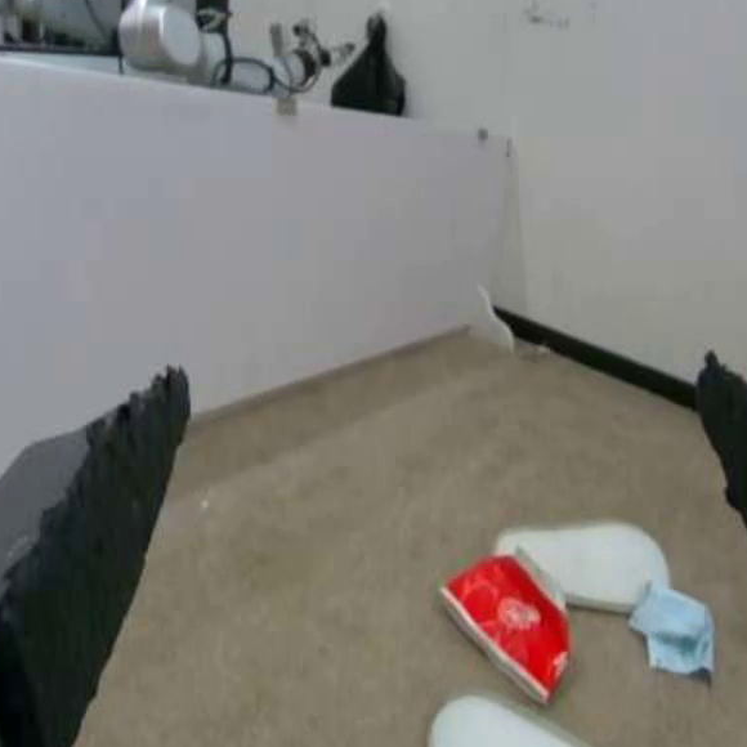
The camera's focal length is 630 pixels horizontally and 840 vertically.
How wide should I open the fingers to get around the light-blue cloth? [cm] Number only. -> 9.6
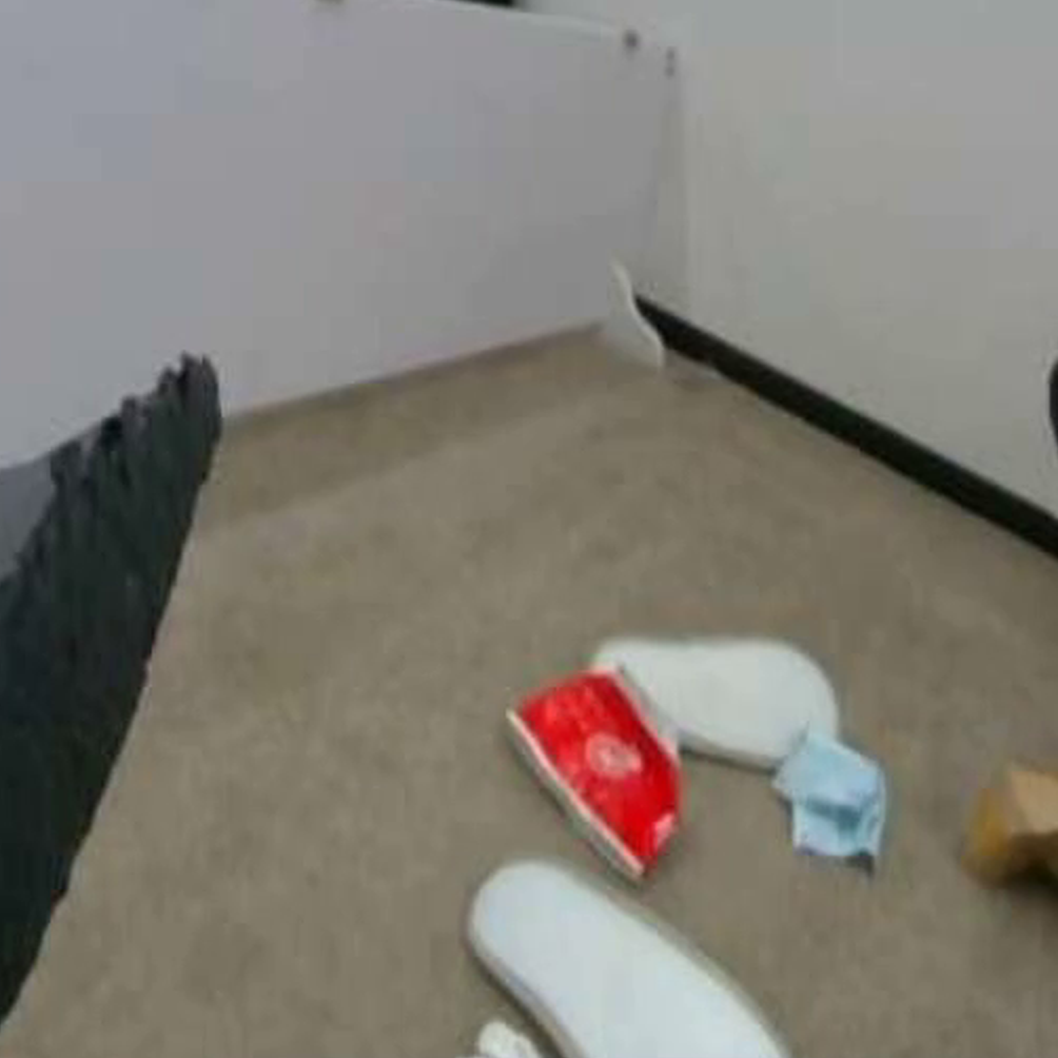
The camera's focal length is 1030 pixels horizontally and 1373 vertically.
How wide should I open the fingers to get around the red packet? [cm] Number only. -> 10.4
